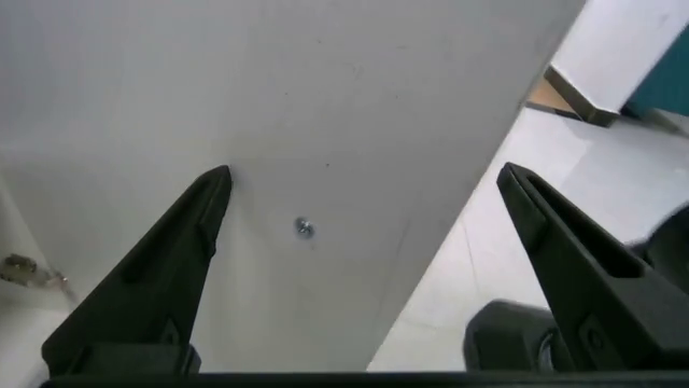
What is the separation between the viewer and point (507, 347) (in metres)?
0.25

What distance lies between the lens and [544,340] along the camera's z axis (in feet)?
0.79
